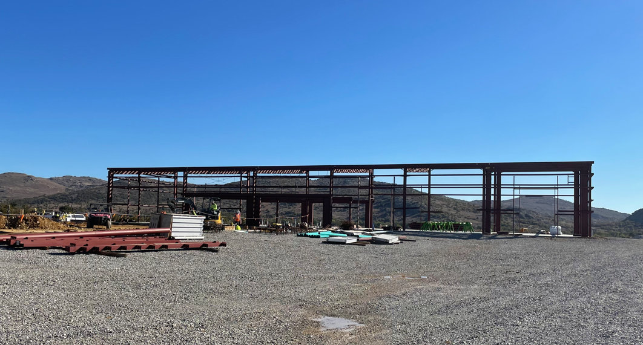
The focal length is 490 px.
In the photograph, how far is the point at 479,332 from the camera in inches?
255

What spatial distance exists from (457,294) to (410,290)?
3.19 ft

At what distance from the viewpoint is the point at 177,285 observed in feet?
31.9

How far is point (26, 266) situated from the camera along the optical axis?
11.4 metres

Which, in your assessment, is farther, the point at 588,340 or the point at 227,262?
the point at 227,262

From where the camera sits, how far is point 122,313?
7.03 metres

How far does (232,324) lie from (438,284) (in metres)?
5.84

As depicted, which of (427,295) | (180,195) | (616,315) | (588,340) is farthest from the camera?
(180,195)

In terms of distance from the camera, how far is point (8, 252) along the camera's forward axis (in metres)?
13.8

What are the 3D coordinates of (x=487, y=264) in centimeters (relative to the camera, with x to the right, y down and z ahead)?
(533, 294, 1566)

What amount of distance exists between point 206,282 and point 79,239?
25.9ft

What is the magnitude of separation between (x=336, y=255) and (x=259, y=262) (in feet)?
13.9

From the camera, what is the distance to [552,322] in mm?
7129

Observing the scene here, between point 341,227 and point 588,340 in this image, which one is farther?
point 341,227

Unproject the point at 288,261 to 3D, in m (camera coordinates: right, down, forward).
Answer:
(-1.03, 2.79, 15.23)

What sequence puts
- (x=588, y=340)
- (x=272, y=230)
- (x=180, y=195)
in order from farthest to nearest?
(x=180, y=195)
(x=272, y=230)
(x=588, y=340)

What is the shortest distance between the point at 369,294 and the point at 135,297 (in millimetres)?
4269

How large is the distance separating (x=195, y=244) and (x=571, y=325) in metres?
13.2

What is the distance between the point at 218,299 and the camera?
27.7ft

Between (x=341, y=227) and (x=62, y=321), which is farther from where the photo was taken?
(x=341, y=227)

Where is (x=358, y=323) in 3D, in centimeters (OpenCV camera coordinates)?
(53, 216, 698)

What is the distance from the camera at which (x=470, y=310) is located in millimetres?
7910

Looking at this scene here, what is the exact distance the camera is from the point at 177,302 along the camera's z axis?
8.01m
